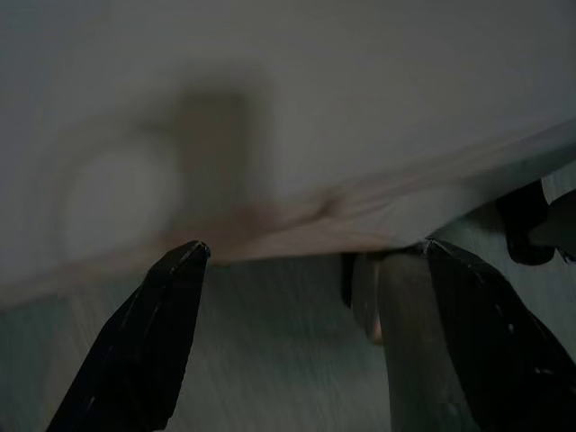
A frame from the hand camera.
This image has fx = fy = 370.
Query: What's the camera's distance to pixel column 245, row 378? I need it in centimeters.
Result: 63
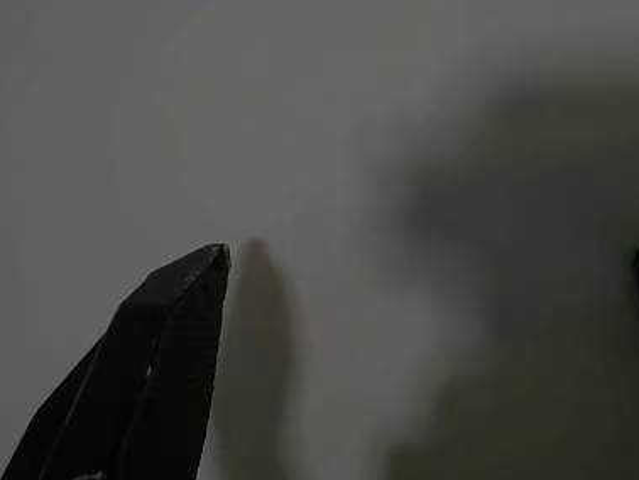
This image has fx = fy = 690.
Query: What's the camera's distance to pixel column 462, row 185? I need it in centimeters.
Result: 11
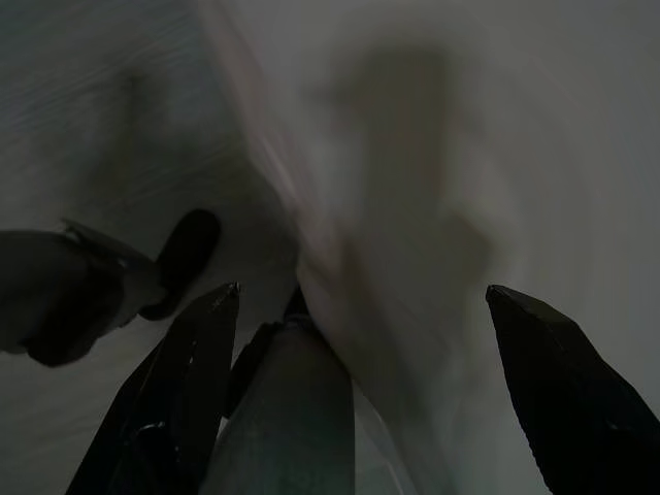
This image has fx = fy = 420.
Query: What's the camera's distance to pixel column 116, row 439? I need it in centimeters.
Result: 6
